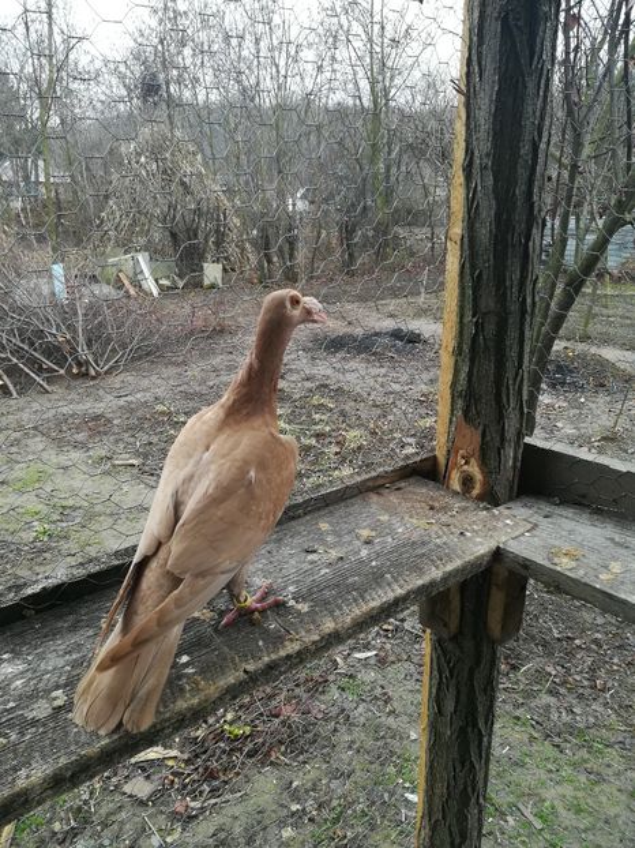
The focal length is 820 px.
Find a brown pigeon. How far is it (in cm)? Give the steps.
Location: (199, 526)
Endpoints: (105, 731), (305, 297)
Apparent span = sqrt((305 - 105)^2 + (731 - 297)^2) = 478 px
True span: about 34.0 cm
Depth = focal length * true span / apparent span = 820 * 34.0 / 478 = 58.3 cm
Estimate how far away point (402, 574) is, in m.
0.664
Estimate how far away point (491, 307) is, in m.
0.747
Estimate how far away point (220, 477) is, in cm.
59.3
